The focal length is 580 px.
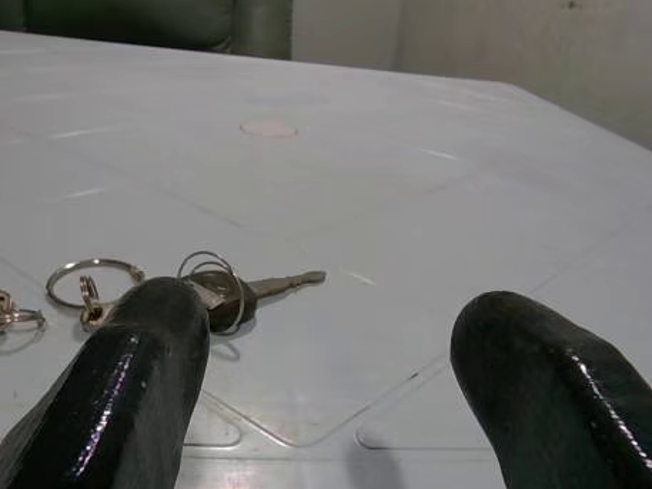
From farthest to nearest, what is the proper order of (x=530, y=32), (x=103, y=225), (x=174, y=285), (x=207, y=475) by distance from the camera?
(x=530, y=32) → (x=103, y=225) → (x=207, y=475) → (x=174, y=285)

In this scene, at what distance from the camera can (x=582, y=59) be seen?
907 mm

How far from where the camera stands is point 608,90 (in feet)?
2.875

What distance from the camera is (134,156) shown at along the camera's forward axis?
0.421 meters

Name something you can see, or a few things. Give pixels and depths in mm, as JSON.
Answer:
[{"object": "black-headed key", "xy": [221, 290], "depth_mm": 248}]

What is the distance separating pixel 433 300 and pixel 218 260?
10.9cm

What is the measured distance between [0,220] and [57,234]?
0.123ft

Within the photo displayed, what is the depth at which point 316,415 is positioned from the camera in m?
0.206

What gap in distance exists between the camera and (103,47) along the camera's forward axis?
30.53 inches

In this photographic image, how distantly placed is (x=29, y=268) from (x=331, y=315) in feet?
0.471

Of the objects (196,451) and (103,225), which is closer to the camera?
(196,451)

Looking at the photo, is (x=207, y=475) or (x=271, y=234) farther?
(x=271, y=234)

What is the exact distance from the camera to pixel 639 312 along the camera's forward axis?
0.303 m

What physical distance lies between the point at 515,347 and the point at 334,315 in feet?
0.587

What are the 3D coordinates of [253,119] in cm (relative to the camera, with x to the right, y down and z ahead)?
(-6.9, -11.9, 55.2)

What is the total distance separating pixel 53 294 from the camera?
247mm

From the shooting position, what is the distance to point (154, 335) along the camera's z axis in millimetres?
76

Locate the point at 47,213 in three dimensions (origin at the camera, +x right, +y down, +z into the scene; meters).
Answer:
(-0.157, -0.018, 0.319)
